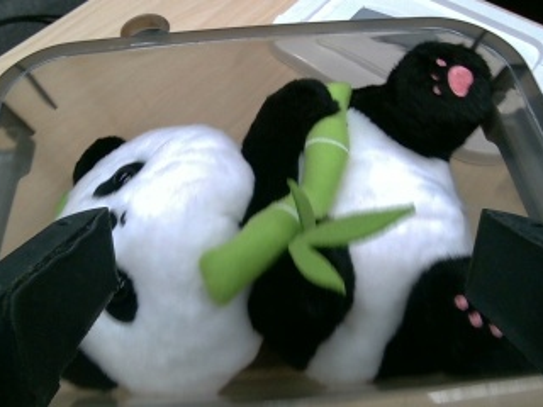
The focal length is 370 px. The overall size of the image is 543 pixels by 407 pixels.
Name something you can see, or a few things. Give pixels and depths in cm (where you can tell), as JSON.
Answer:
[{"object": "bamboo", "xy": [297, 211]}, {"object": "plush panda", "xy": [263, 255], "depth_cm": 13.3}]

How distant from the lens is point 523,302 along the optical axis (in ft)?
0.247

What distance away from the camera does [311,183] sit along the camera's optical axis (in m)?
0.150

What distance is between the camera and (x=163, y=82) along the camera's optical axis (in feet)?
0.607

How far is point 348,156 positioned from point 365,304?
6.4 cm

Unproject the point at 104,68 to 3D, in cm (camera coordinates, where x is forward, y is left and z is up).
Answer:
(17.6, 8.2, 6.6)

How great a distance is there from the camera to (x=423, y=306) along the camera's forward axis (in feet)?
0.470

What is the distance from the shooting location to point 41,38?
35.9 centimetres

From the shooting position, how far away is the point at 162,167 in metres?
0.150

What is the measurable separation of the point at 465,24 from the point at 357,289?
134mm

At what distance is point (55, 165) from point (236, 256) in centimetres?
12.2

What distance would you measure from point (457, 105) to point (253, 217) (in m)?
0.097

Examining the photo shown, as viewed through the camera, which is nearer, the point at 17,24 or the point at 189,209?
the point at 189,209

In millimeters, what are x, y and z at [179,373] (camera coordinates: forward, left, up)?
(143, 36, -67)

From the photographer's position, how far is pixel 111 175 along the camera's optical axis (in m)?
0.165

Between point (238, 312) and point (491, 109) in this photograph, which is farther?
point (491, 109)

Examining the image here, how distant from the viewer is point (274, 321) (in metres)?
0.145

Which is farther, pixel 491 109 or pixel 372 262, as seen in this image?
pixel 491 109
